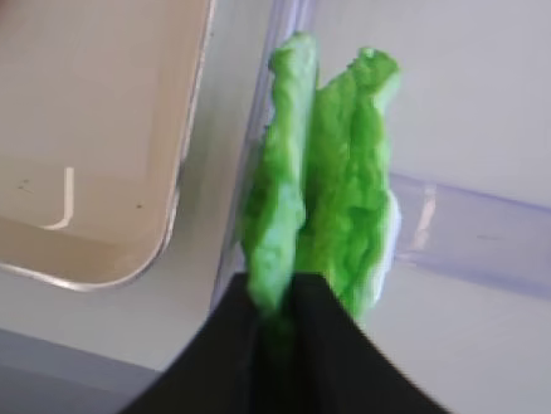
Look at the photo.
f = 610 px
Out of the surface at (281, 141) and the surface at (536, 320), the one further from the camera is the surface at (536, 320).
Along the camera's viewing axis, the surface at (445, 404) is 9.8 inches out.
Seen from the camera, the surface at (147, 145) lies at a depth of 9.2 inches.
